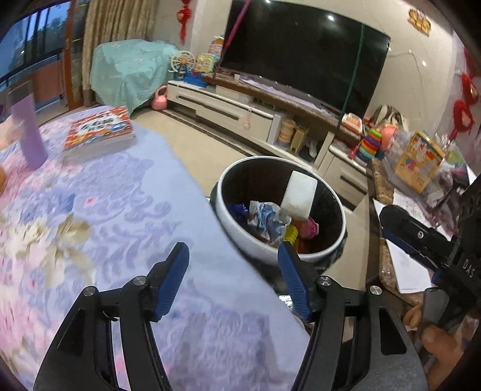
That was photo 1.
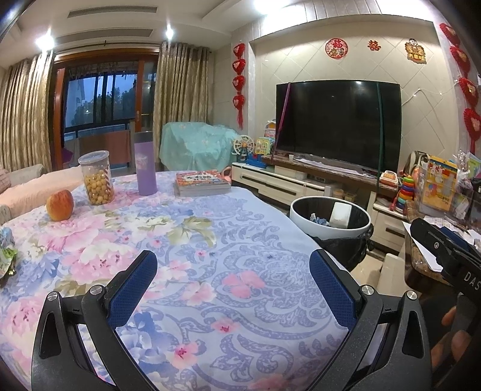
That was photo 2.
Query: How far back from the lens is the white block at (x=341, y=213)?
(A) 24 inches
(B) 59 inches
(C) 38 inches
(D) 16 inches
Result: (D)
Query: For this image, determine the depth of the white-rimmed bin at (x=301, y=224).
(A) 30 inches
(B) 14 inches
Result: (B)
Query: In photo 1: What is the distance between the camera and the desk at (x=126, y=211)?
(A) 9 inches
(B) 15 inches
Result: (A)
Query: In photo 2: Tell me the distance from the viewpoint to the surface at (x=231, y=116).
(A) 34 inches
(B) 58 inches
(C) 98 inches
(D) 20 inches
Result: (C)
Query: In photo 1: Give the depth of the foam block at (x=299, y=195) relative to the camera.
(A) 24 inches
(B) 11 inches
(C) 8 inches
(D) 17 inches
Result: (B)
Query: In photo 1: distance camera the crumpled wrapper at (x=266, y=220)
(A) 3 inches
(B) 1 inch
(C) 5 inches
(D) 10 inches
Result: (D)
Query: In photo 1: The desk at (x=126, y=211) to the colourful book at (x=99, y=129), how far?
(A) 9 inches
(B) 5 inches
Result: (A)
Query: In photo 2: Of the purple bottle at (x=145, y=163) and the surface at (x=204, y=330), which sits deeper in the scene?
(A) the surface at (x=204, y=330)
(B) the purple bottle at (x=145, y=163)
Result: (B)
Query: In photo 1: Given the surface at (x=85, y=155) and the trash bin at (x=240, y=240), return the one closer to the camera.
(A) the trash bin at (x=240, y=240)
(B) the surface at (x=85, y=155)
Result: (A)
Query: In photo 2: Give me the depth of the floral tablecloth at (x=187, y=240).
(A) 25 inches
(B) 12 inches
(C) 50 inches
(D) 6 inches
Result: (B)
